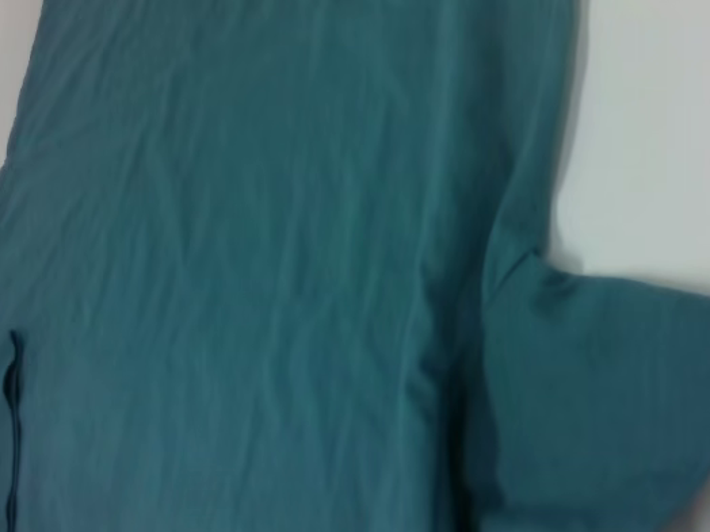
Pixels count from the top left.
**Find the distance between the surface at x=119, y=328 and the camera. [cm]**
48.1 centimeters

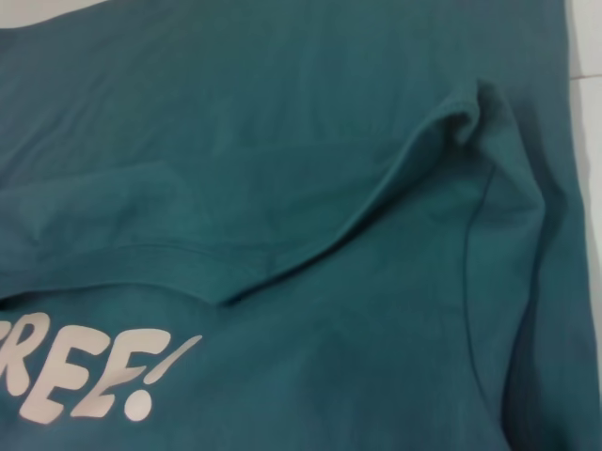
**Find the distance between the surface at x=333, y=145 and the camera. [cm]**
32.5 centimeters

